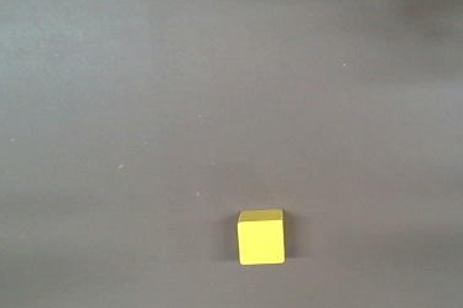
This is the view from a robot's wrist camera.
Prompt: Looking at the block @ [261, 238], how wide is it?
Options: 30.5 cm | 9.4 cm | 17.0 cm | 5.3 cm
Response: 5.3 cm

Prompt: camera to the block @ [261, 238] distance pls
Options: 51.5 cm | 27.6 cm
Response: 51.5 cm

